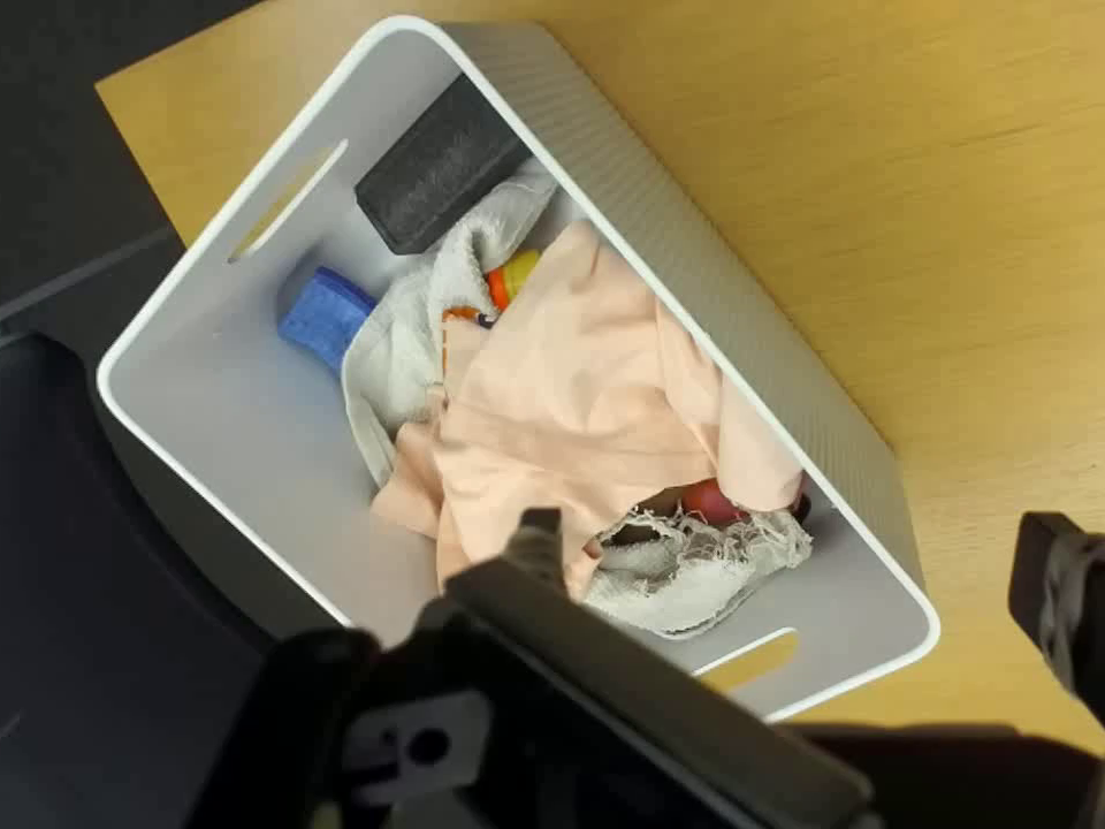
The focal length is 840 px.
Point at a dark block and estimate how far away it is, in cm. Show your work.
Position in the image: (442, 166)
Edges: (404, 134), (469, 210)
Apparent size = sqrt((469 - 404)**2 + (210 - 134)**2) = 100 px
Real size ~ 5.6 cm
Depth = focal length * real size / apparent size = 840 * 5.6 / 100 = 47.0 cm
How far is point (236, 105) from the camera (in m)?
0.54
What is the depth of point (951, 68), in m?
0.44
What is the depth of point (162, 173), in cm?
57.2
